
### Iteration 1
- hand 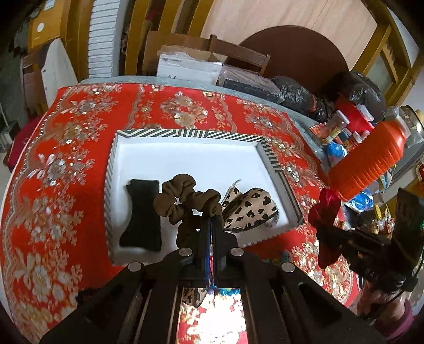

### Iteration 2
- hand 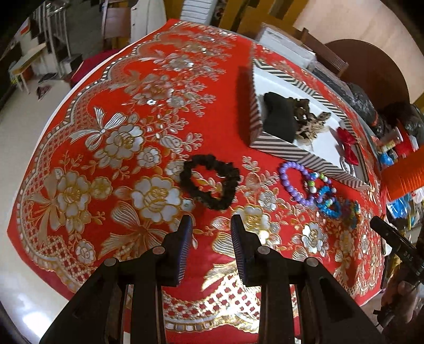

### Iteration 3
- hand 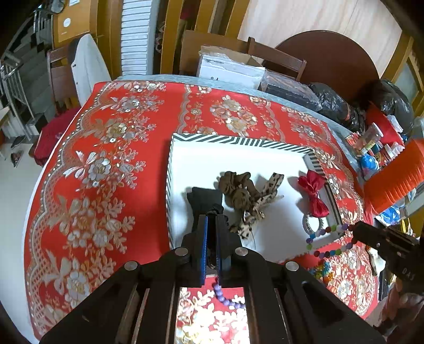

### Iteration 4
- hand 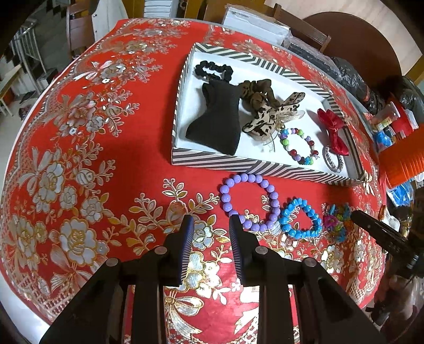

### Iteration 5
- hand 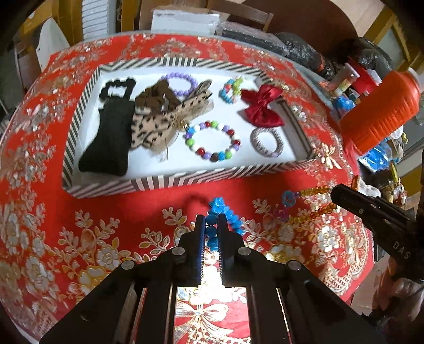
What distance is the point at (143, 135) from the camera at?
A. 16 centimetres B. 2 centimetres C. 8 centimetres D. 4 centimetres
A.
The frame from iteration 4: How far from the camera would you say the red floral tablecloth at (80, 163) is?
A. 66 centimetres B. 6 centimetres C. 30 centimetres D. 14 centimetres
D.
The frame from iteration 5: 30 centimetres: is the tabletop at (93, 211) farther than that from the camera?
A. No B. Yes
A.
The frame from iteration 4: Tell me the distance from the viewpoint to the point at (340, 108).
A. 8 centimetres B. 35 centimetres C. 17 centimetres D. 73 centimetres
B.
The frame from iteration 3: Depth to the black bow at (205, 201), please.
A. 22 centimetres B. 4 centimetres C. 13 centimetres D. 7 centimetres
A.
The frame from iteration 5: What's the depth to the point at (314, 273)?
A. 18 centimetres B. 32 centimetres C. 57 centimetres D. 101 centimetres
A.
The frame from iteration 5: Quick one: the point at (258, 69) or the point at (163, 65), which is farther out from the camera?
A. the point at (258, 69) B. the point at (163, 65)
A.
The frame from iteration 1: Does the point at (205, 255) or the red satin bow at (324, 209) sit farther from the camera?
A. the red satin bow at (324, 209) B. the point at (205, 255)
A.
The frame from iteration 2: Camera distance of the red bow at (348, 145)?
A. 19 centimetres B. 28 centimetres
B.
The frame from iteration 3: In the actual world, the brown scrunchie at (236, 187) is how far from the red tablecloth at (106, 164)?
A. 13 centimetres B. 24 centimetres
B.
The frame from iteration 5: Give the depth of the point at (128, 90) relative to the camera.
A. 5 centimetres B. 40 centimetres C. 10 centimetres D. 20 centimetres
D.
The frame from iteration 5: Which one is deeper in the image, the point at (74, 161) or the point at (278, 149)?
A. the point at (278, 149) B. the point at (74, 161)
A.
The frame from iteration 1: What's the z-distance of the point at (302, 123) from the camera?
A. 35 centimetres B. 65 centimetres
B.
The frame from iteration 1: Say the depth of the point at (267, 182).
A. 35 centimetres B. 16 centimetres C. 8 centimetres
A.
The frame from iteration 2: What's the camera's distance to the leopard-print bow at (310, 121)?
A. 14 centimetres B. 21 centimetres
B.
